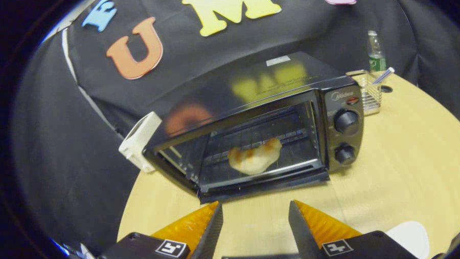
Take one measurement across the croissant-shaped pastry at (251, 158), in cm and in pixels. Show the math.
Actual span ≈ 10.4 cm
Opposite edges: (229, 164), (279, 152)
Span in pixels = √((279 − 229)² + (164 − 152)²) = 51 px
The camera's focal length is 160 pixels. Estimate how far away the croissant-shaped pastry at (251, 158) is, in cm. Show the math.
Depth = focal length × actual span ÷ span in pixels = 160 × 10.4 ÷ 51 = 32.6 cm
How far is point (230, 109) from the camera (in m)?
0.201
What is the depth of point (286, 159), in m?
0.298
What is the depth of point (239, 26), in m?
0.502
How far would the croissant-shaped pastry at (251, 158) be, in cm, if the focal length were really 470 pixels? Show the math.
Depth = focal length × actual span ÷ span in pixels = 470 × 10.4 ÷ 51 = 95.8 cm
